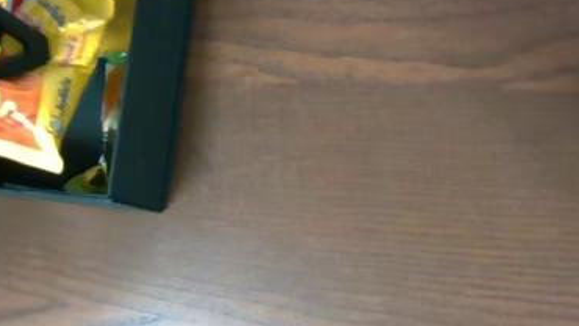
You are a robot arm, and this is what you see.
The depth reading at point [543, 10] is 0.36 m.
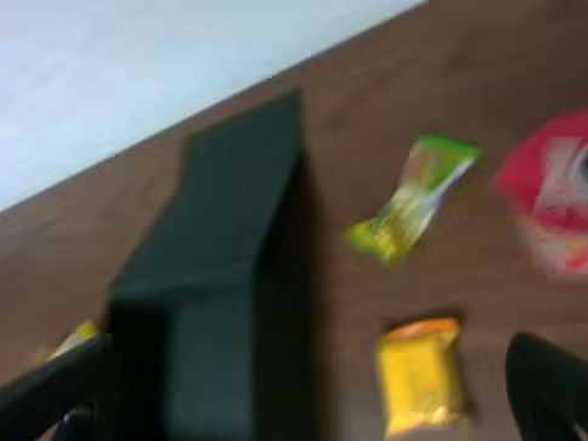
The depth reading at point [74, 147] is 0.67 m.
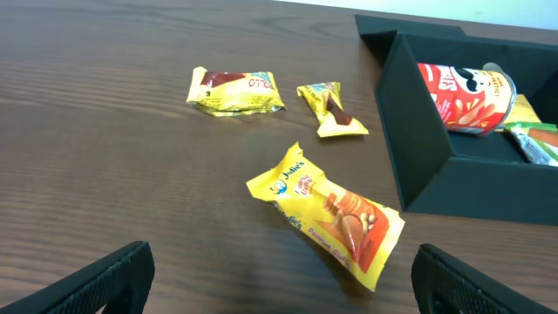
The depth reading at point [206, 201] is 0.25 m.
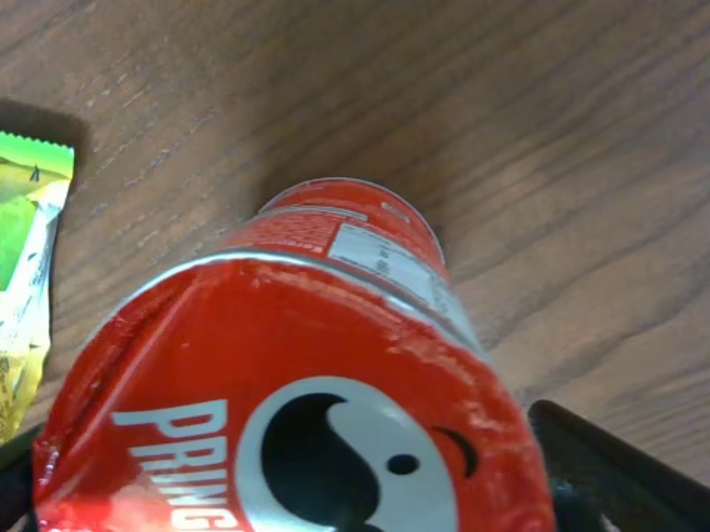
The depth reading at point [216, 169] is 0.15 m.
